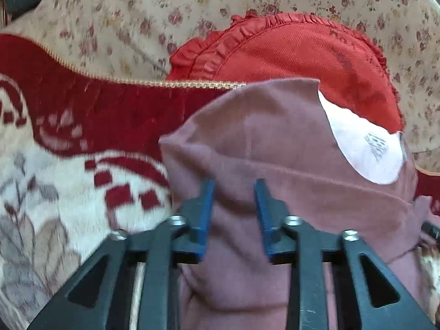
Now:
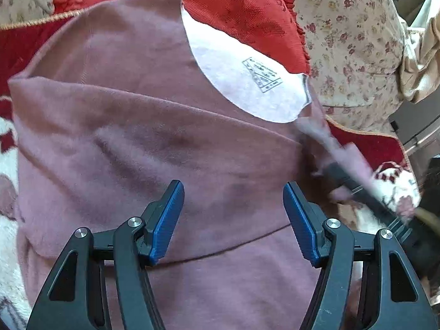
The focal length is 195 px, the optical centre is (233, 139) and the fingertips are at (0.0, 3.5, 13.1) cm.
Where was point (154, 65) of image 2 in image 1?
[306, 147]
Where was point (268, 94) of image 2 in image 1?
[380, 161]
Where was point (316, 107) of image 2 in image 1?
[408, 160]
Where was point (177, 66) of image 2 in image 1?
[323, 147]
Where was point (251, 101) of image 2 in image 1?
[370, 170]
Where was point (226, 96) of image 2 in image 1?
[356, 169]
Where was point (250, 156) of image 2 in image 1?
[368, 214]
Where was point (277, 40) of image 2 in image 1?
[381, 107]
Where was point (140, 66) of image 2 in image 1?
[295, 147]
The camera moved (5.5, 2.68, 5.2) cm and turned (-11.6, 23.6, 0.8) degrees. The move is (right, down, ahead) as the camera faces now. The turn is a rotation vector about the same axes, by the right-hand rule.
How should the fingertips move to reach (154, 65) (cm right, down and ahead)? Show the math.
Match in image 1: (306, 147)
Lens distortion: too large to triangulate
Depth by eye ≈ 13.4 cm
Right of the camera ≈ -6.1 cm
Down from the camera ≈ -5.6 cm
Offset = (right, down, depth) - fingertips = (-6.1, -5.6, 13.4) - (0.0, 3.5, 13.1) = (-6.1, -9.1, 0.3) cm
Would the fingertips close on that exact spot? no
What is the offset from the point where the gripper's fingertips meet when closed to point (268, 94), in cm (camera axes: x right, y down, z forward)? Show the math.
Match in image 1: (380, 161)
Lens distortion: too large to triangulate
Depth by eye ≈ 19.5 cm
Right of the camera = (x - centre x) · depth / focal length = (268 - 233) · 19.5 / 195 = 3.5 cm
Down from the camera = (y - centre y) · depth / focal length = (94 - 139) · 19.5 / 195 = -4.5 cm
Offset = (right, down, depth) - fingertips = (3.5, -4.5, 19.5) - (0.0, 3.5, 13.1) = (3.5, -8.0, 6.4) cm
Would the fingertips close on that exact spot? no
